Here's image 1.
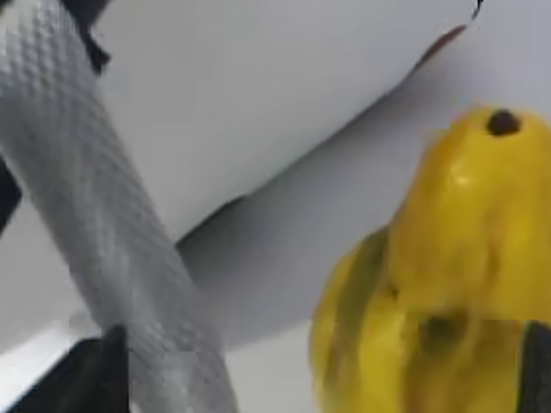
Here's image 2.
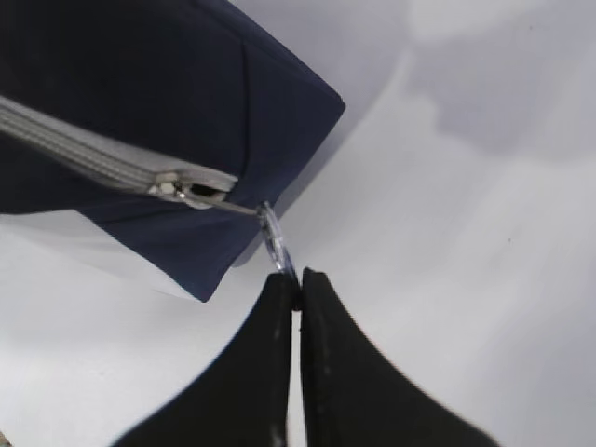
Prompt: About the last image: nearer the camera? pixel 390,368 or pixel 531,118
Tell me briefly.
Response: Pixel 390,368 is the nearer one.

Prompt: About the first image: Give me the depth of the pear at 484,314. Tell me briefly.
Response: I'd say 173 mm.

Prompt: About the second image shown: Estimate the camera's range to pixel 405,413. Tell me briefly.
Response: About 62 mm.

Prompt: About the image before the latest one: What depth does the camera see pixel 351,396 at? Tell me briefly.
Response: 189 mm or so.

